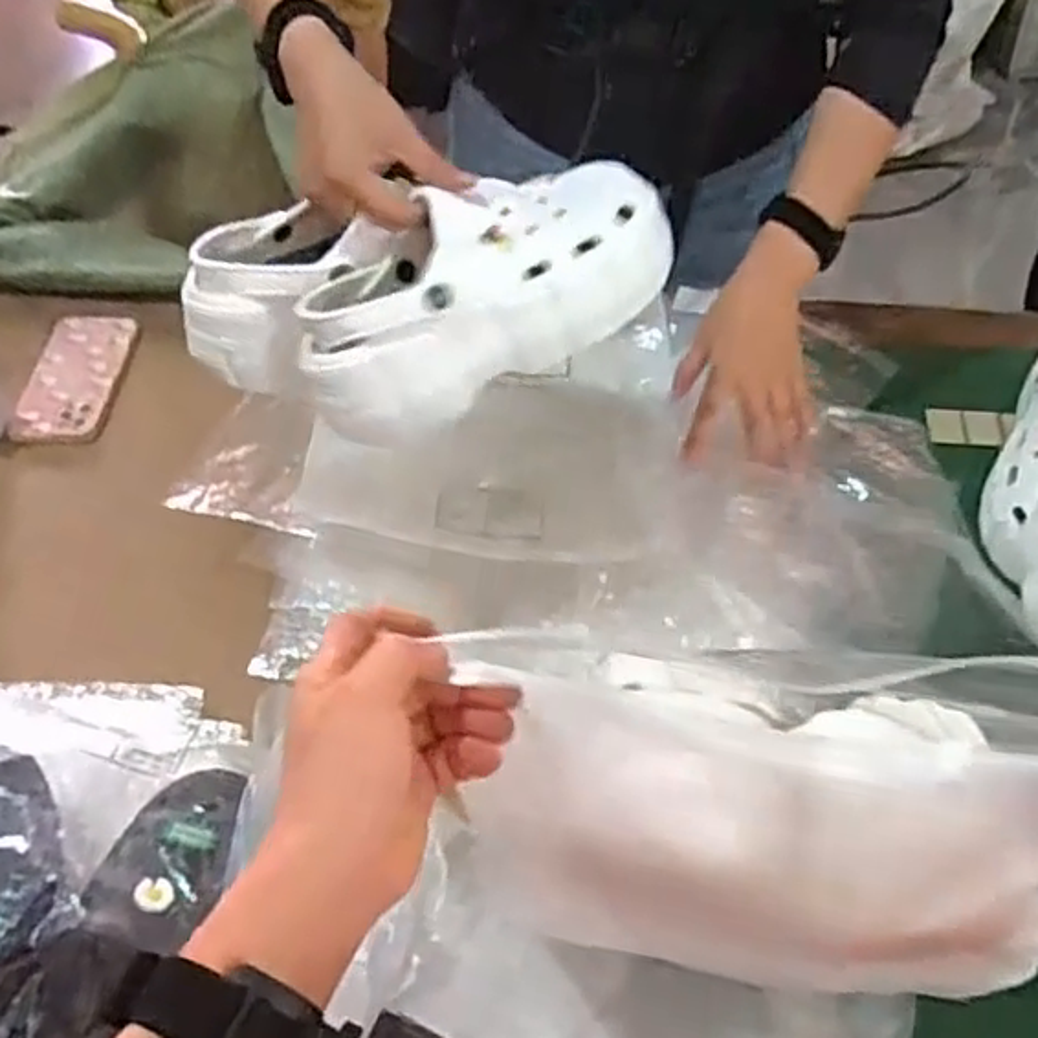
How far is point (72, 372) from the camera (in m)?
1.022
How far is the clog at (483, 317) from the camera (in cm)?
69.6
